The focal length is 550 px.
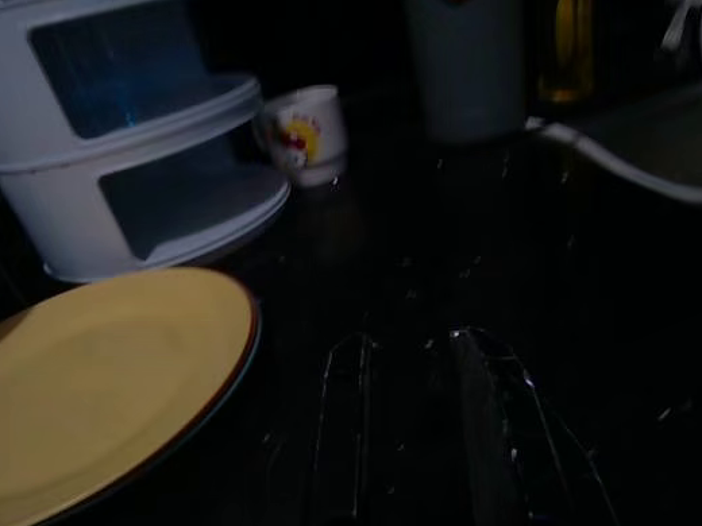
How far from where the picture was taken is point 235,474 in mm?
244

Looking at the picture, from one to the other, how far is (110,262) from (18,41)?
6.29 inches

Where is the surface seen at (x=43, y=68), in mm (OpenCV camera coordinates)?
(-199, -127, 367)

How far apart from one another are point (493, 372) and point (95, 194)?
1.267 feet

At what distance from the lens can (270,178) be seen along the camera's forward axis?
1.812 ft

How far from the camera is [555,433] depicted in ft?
0.238

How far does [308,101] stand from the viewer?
56.2cm

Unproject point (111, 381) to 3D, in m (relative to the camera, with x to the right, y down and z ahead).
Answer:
(-0.135, 0.067, 0.313)

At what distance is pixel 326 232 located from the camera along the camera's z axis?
1.508 ft

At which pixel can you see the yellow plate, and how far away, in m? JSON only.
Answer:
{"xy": [70, 387], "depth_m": 0.317}

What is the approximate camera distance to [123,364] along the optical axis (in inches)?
12.83

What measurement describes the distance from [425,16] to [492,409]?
1.677 ft

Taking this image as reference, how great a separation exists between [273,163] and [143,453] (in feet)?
1.263

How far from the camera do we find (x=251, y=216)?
0.481 m

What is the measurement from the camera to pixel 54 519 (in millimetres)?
222

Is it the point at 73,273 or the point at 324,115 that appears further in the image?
the point at 324,115

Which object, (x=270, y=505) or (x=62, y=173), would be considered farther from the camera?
(x=62, y=173)

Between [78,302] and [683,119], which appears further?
[683,119]
